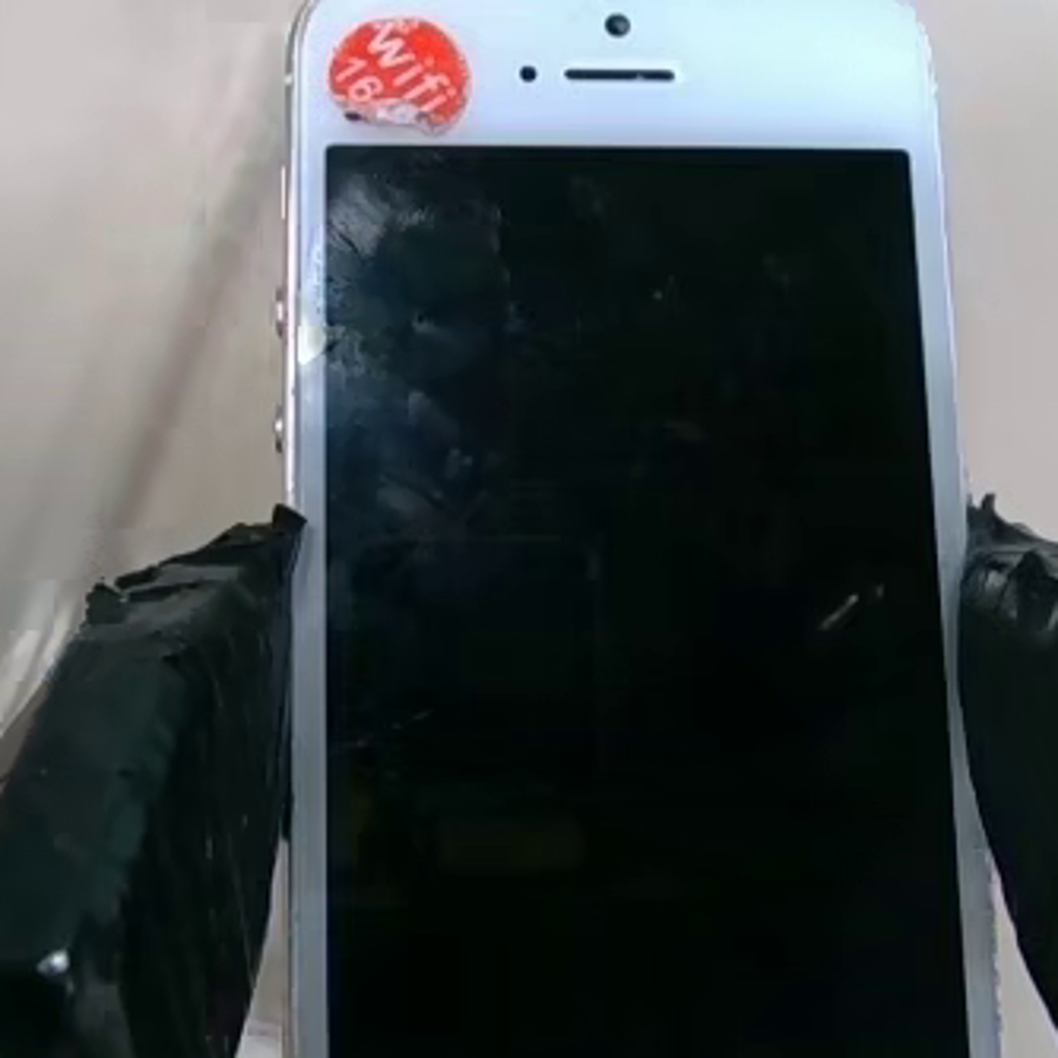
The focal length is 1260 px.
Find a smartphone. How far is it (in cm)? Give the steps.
Position in the image: (647, 945)
Edges: (297, 611), (955, 599)
Size in the image = √((955 - 297)² + (611 - 599)²) = 658 px
Actual size ≈ 5.1 cm
Distance from the camera = focal length · actual size / size in the image = 1260 · 5.1 / 658 = 9.8 cm
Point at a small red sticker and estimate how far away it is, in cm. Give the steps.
Position in the image: (400, 68)
Edges: (331, 74), (467, 74)
Size in the image = 467 - 331 = 136 px
Actual size ≈ 1.2 cm
Distance from the camera = focal length · actual size / size in the image = 1260 · 1.2 / 136 = 11.1 cm
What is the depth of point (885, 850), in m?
0.093
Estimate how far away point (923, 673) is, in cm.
9.5
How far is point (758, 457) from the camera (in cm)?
9.8
